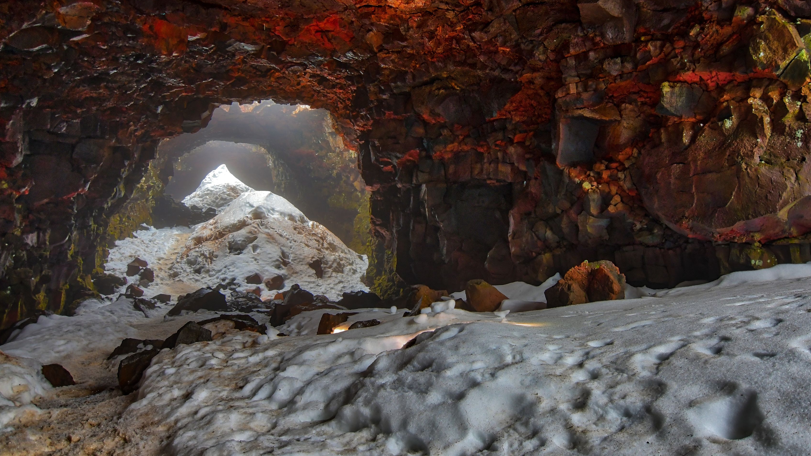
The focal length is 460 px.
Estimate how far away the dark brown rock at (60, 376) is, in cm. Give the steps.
Edge pixels: (42, 365), (75, 384)
Actual span ≈ 39.6 cm
Span in the image = √((75 − 42)² + (384 − 365)²) = 38 px
Depth = focal length × actual span ÷ span in the image = 460 × 39.6 ÷ 38 = 479.4 cm
